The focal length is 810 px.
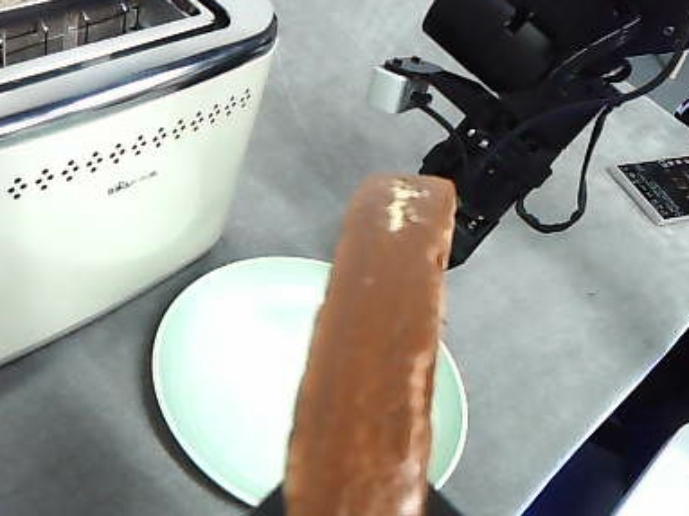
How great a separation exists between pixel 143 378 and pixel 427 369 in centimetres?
42.0

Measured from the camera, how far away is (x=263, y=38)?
450 millimetres

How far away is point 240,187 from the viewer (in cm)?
64.5

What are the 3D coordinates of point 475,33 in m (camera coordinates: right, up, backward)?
(0.073, 0.125, -0.464)

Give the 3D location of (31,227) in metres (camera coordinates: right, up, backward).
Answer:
(-0.147, 0.014, -0.389)

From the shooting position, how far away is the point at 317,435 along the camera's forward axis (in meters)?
0.093

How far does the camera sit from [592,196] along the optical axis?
0.791 metres

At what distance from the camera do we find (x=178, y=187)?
18.38 inches

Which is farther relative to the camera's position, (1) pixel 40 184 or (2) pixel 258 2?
(2) pixel 258 2

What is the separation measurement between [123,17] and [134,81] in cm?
8.9

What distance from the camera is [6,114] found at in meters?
0.344

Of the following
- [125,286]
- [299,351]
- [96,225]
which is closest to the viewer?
[96,225]

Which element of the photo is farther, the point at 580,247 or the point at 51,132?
the point at 580,247

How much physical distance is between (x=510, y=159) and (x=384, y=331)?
0.407 metres

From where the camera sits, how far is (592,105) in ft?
1.526

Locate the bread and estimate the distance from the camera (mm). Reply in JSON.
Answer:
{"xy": [378, 369], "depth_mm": 96}

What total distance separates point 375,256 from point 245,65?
0.352 m

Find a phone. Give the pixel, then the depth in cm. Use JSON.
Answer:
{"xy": [682, 186], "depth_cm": 85.2}

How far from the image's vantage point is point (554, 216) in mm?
749
